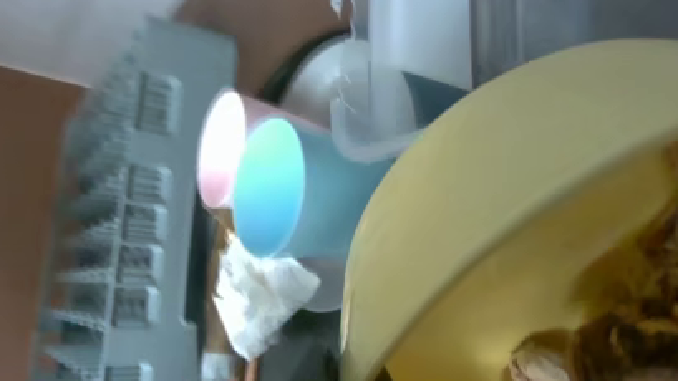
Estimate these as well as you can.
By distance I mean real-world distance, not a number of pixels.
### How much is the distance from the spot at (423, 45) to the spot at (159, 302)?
386mm.

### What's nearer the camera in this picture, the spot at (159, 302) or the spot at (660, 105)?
The spot at (660, 105).

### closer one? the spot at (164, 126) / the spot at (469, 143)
The spot at (469, 143).

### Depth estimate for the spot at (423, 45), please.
239mm.

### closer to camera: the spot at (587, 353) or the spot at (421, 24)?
The spot at (587, 353).

